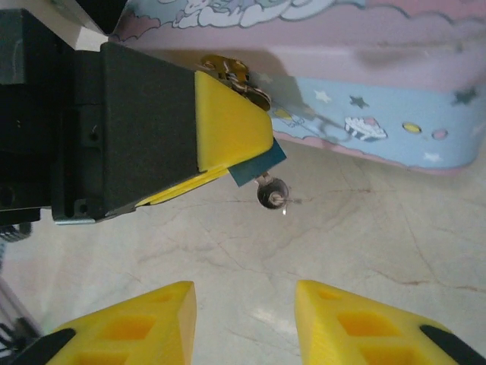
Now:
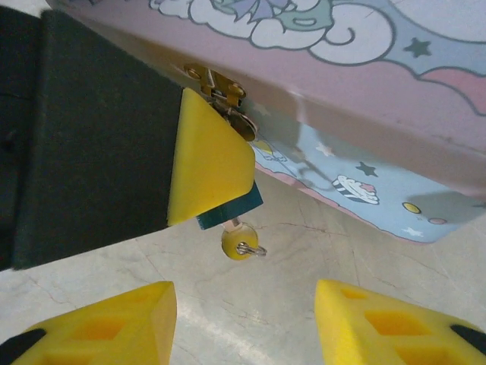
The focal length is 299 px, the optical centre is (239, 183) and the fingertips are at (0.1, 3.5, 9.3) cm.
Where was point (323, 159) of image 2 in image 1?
[326, 107]
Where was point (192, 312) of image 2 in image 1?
[262, 286]
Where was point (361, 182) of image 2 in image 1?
[362, 117]
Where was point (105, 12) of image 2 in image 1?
[145, 40]
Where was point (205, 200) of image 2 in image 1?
[229, 154]
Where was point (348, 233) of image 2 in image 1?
[394, 187]
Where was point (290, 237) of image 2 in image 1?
[338, 203]
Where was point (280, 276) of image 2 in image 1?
[335, 241]
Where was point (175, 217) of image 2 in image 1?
[204, 165]
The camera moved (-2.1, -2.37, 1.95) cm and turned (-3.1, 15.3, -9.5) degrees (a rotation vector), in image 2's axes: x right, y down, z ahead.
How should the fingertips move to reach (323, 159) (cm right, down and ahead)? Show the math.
In image 1: (326, 107)
Lens distortion: small
Without the rotation = (326, 107) rotated by (3.1, -15.3, 9.5) degrees = (257, 102)
Parallax in x = 257 - 323 = -66 px
Pixels from centre = 257 - 239 = 18 px
Depth = (focal length * move right - pixels from centre * move ahead) / parallax = (299 * (-2.1) - 18 * 1.95) / (-66) = (-627.9 - 35.1) / (-66) = -663 / (-66) = 10.0 cm
Right of the camera = (x - centre x) * depth / focal length = (323 - 239) * 10.0 / 299 = 2.8 cm
Down from the camera = (y - centre y) * depth / focal length = (159 - 183) * 10.0 / 299 = -0.8 cm
From the fingertips = (right, down, depth) - fingertips = (2.8, -0.8, 10.0) - (0.1, 3.5, 9.3) = (2.7, -4.3, 0.7) cm
Between the fingers? no
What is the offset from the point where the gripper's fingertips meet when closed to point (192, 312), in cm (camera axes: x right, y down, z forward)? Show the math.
In image 1: (262, 286)
Lens distortion: small
Without the rotation = (262, 286) rotated by (3.1, -15.3, 9.5) degrees = (166, 266)
Parallax in y = 266 - 312 = -46 px
Pixels from centre = 266 - 183 = 83 px
Depth = (focal length * move down - pixels from centre * move ahead) / parallax = (299 * (-2.37) - 83 * 1.95) / (-46) = (-708.63 - 161.85) / (-46) = -870.48 / (-46) = 18.9 cm
Right of the camera = (x - centre x) * depth / focal length = (192 - 239) * 18.9 / 299 = -3.0 cm
Down from the camera = (y - centre y) * depth / focal length = (312 - 183) * 18.9 / 299 = 8.2 cm
From the fingertips = (right, down, depth) - fingertips = (-3.0, 8.2, 18.9) - (0.1, 3.5, 9.3) = (-3.1, 4.7, 9.6) cm
Between the fingers? no
